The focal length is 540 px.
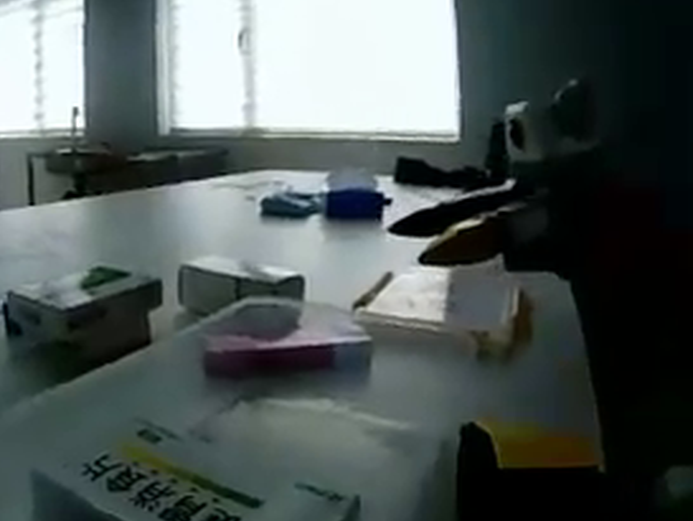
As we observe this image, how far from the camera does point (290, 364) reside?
44.0 cm

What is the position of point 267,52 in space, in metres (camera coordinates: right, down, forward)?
(-0.403, -1.155, 2.836)

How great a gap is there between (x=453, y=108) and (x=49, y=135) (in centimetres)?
293.9

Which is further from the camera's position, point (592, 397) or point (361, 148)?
point (361, 148)

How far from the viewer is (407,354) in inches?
19.10

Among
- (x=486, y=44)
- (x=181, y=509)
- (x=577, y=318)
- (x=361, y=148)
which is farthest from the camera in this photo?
(x=361, y=148)

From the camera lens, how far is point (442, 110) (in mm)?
2591

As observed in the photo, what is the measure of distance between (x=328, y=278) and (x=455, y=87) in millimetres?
2079

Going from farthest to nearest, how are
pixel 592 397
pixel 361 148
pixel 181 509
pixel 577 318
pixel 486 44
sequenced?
pixel 361 148 > pixel 486 44 > pixel 577 318 > pixel 592 397 > pixel 181 509

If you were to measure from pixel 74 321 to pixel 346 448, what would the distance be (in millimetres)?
229

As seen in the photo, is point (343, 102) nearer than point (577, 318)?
No

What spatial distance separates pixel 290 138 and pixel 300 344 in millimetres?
2534

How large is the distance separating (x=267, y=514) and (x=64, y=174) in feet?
11.175

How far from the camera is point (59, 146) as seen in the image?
3475 mm

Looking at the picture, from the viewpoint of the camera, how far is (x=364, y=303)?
593 millimetres

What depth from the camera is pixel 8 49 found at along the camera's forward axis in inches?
139.32

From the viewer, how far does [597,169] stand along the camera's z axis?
15.16 inches

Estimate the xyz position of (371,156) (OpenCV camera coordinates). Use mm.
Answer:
(139, -518, 2727)

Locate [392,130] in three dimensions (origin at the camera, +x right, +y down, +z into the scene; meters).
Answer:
(0.249, -0.639, 2.696)

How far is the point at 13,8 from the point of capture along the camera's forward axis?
341.9 cm

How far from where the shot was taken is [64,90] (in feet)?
11.191

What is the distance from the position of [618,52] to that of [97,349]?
98.54 inches
